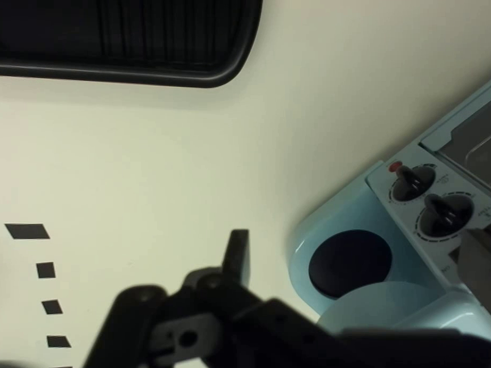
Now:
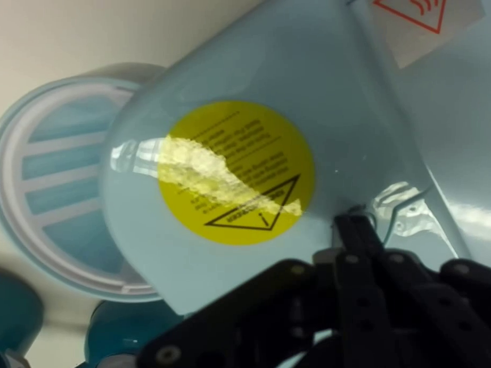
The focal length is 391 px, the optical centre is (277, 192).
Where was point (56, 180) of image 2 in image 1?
out of view
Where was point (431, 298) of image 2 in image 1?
on the gripper
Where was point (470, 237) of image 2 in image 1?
out of view
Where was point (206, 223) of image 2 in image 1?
out of view
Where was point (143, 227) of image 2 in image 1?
out of view
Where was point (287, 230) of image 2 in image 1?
out of view
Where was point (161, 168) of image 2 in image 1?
out of view
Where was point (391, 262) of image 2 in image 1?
on the gripper
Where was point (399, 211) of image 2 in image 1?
out of view
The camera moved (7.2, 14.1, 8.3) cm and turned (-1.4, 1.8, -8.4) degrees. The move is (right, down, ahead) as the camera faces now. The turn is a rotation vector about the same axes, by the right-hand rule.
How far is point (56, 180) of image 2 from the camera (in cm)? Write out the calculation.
Same point in image 1: out of view, so can't triangulate
Depth by eye ≈ 19.6 cm
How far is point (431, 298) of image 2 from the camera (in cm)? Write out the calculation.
Same point in image 1: it moves with the camera, so can't triangulate
Depth by eye ≈ 9.9 cm
